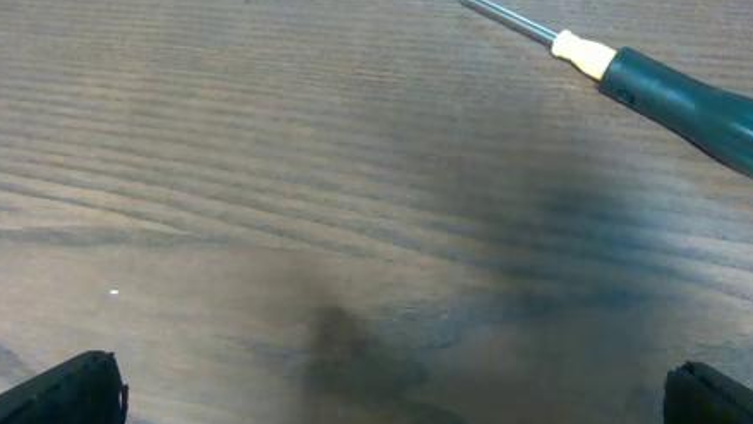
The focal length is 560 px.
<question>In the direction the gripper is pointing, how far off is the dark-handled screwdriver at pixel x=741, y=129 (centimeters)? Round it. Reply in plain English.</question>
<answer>The dark-handled screwdriver at pixel x=741, y=129: 10 centimetres.</answer>
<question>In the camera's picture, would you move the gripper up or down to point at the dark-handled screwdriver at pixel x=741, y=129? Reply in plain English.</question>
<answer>That's a move up.</answer>
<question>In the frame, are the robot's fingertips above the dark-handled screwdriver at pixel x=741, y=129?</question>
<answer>No.</answer>
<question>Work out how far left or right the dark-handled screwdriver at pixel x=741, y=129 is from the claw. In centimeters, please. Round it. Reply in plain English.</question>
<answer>Looks like 11 centimetres to the right.</answer>
